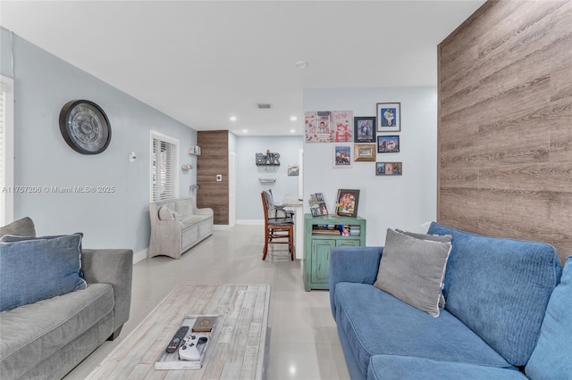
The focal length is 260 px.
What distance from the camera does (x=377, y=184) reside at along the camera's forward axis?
11.2 ft

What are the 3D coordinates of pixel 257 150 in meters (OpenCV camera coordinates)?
(-0.80, -1.13, 7.35)

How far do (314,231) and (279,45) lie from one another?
2026 mm

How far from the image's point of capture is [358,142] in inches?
134

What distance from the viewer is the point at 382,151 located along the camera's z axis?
3383 mm

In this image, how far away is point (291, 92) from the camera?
363 cm

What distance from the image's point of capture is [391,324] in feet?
4.65

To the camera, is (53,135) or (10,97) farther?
(53,135)

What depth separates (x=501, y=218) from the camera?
1685 mm

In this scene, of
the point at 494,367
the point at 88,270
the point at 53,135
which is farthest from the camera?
the point at 53,135

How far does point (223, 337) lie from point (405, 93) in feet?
11.3

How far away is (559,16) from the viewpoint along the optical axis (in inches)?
51.8

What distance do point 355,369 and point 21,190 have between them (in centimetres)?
311

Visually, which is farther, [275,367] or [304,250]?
[304,250]

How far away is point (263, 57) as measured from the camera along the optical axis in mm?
2623

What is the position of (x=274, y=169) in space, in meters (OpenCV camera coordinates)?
(-0.32, -0.60, 7.32)

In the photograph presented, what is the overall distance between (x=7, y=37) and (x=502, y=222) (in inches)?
163

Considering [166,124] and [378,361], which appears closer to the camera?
[378,361]

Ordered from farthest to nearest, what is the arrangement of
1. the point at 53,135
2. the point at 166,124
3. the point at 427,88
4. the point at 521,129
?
the point at 166,124 → the point at 427,88 → the point at 53,135 → the point at 521,129

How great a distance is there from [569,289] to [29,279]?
2.87m

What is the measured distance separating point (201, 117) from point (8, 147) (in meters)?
3.20

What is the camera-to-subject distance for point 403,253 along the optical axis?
1.80 meters

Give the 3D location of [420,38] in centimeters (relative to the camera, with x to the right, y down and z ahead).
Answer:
(120, -135, 230)
